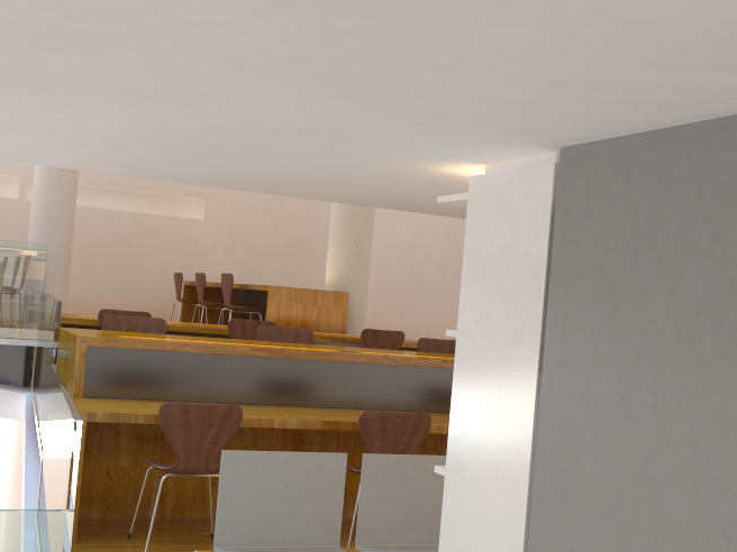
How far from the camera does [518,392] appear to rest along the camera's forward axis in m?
2.11

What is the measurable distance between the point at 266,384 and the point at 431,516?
1.95 meters

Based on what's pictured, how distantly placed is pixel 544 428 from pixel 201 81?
37.6 inches

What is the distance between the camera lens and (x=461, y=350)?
2.34 meters

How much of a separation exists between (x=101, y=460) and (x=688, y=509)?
153 inches

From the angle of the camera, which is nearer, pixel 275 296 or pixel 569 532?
pixel 569 532

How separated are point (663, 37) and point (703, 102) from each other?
0.36 metres

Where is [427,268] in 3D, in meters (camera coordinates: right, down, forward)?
(0.68, -0.08, 11.51)

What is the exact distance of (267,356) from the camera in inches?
212

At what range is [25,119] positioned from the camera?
2.22 metres

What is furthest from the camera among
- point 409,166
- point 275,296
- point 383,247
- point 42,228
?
point 383,247

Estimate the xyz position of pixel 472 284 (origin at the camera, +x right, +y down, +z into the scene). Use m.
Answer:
(0.24, 0.02, 2.32)

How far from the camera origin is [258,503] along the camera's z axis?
11.0 ft

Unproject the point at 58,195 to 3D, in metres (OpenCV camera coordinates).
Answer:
(-3.03, -0.79, 9.65)

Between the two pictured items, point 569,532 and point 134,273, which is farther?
point 134,273

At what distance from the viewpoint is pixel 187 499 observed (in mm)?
5171

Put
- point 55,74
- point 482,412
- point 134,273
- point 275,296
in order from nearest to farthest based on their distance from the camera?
point 55,74
point 482,412
point 275,296
point 134,273

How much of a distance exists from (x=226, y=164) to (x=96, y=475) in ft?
9.15

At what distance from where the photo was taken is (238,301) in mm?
11848

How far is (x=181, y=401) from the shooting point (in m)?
5.21

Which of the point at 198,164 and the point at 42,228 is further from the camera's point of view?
the point at 42,228

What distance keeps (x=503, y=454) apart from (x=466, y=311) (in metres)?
0.36

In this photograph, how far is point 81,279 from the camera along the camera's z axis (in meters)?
11.6
